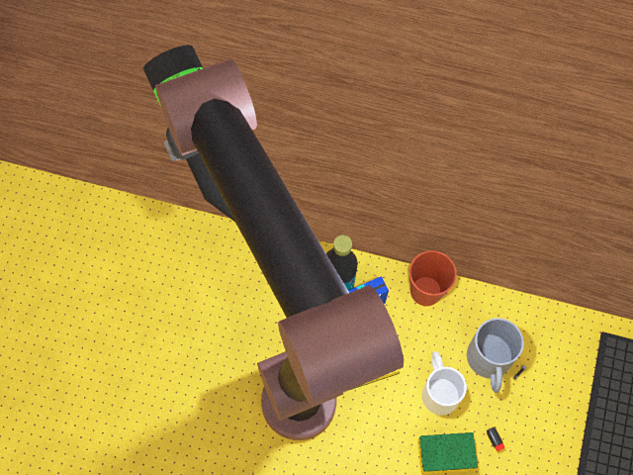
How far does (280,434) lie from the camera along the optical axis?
1.821 metres

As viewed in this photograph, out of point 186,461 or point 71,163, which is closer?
point 186,461

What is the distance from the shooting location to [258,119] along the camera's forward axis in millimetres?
2953

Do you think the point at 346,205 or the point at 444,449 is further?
the point at 346,205

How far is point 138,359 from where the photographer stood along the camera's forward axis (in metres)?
1.874

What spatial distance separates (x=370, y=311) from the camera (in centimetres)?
112.4

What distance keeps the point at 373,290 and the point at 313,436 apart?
73.4 centimetres

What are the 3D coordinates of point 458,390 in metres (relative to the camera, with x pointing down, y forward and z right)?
(0.269, 1.854, 0.250)

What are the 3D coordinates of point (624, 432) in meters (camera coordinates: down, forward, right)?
(0.340, 1.834, 0.536)

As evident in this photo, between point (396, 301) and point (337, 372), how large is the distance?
32.38 inches

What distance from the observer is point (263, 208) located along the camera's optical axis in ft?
4.104

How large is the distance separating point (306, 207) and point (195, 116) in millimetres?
1489

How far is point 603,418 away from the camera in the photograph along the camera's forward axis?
72.53 inches

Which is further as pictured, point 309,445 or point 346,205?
point 346,205

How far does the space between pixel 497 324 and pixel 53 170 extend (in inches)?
59.14

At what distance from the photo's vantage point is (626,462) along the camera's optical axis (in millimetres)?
1812

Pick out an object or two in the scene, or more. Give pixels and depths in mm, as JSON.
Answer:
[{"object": "cup", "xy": [431, 277], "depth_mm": 1937}, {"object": "sponge", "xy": [447, 453], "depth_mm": 1793}]

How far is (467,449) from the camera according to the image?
1.797 metres
